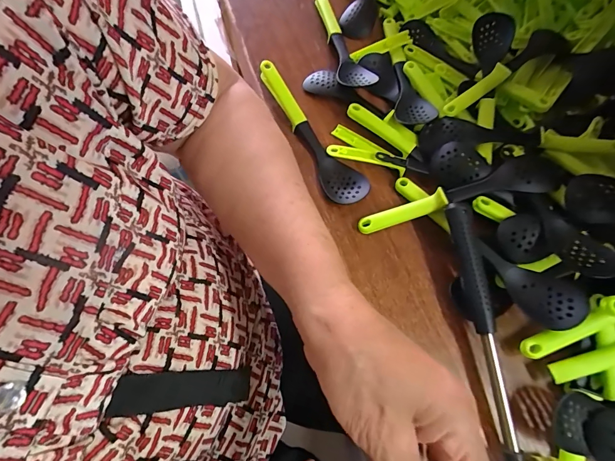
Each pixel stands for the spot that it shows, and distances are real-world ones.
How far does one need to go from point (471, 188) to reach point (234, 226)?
20.5cm

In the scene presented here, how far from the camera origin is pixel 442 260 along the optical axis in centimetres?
31.0

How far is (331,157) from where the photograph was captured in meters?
0.341

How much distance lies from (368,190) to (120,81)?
0.213 meters

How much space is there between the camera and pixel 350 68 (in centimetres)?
37.7

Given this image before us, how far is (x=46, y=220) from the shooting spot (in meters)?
0.150

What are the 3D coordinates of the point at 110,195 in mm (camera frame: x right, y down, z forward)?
(-99, -17, 175)

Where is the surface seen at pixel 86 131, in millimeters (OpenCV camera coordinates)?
(-105, -47, 165)

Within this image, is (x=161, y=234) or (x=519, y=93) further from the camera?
(x=519, y=93)

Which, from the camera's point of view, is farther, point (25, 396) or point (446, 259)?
point (446, 259)

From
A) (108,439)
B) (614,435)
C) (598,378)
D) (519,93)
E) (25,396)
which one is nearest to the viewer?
(25,396)

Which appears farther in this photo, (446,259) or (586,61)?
(586,61)

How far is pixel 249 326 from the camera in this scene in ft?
1.034

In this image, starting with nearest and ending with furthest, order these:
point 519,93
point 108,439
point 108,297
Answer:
point 108,297 → point 108,439 → point 519,93

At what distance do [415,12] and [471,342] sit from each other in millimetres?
364

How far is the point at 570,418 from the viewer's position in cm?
24.7

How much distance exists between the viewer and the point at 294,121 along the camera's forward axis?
13.80 inches

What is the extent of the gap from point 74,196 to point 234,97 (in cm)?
15.9

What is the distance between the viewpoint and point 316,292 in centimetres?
20.0

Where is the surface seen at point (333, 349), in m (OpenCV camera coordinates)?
(0.014, 0.063, 0.184)

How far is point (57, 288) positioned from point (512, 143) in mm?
360

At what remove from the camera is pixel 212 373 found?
256 mm

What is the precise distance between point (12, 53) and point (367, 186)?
258 mm
